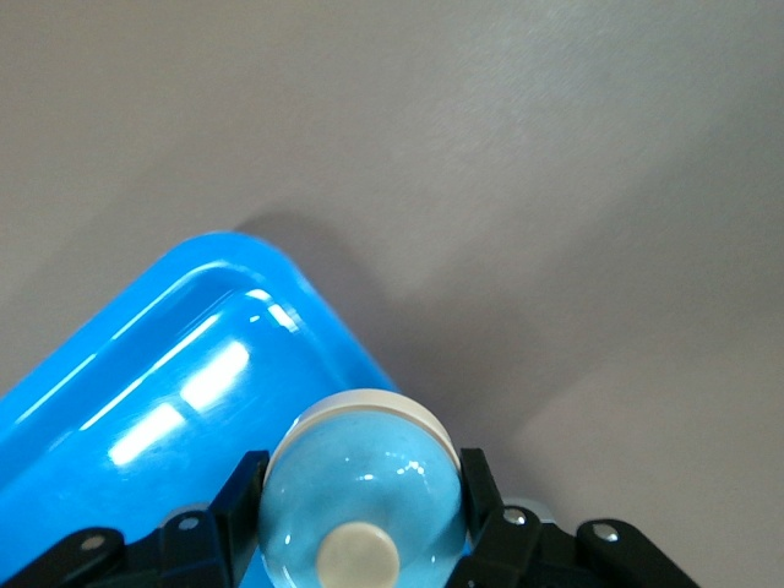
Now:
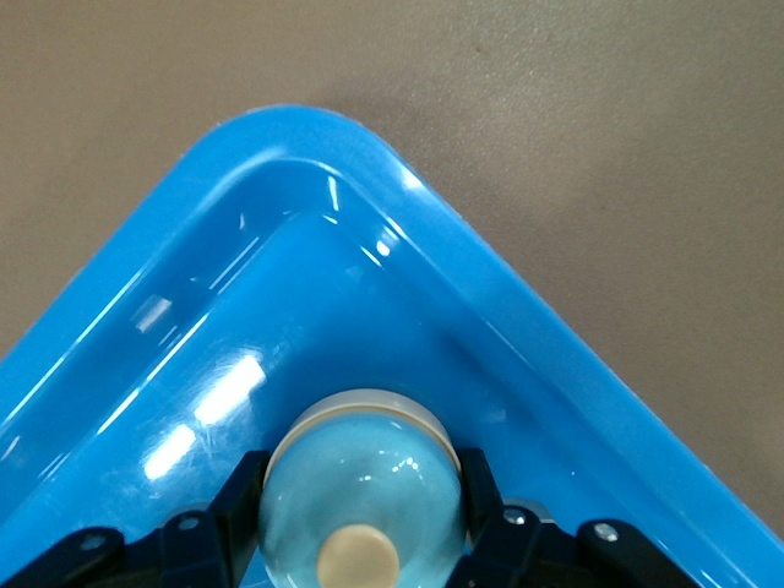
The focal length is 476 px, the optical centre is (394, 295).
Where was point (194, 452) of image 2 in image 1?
[150, 453]
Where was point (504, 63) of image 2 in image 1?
[395, 197]
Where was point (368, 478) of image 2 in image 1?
moved
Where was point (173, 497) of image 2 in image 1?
[132, 485]
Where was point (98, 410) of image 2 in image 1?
[83, 418]
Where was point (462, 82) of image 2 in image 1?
[365, 208]
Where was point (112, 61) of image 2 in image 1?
[116, 166]
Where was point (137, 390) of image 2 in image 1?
[113, 405]
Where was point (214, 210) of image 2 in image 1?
[175, 295]
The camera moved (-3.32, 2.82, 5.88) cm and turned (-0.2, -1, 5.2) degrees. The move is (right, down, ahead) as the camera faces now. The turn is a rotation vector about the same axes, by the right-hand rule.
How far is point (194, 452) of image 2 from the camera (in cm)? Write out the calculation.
In image 1: (150, 453)
Lens distortion: small
Without the rotation = (150, 453) rotated by (0.2, 1, -5.2) degrees = (176, 471)
Shift in y = 471 - 452 = 19 px
Pixels from centre = 471 - 295 = 176 px
Depth = (focal length * move down - pixels from centre * move ahead) / shift = (476 * 2.82 - 176 * 5.88) / 19 = (1342.32 - 1034.88) / 19 = 307.44 / 19 = 16.2 cm
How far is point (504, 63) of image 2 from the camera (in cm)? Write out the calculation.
In image 1: (395, 197)
Lens distortion: small
Without the rotation = (395, 197) rotated by (0.2, 1, -5.2) degrees = (394, 195)
Shift in y = 195 - 63 = 132 px
Pixels from centre = 195 - 295 = -100 px
Depth = (focal length * move down - pixels from centre * move ahead) / shift = (476 * 2.82 - (-100) * 5.88) / 132 = (1342.32 - (-588)) / 132 = 1930.32 / 132 = 14.6 cm
